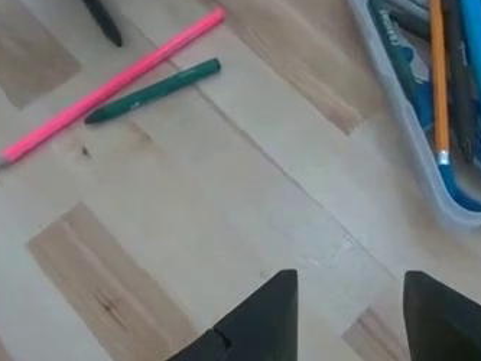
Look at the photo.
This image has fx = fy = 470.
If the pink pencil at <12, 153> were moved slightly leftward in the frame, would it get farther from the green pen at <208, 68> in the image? yes
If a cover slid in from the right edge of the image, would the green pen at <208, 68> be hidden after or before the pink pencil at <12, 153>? before
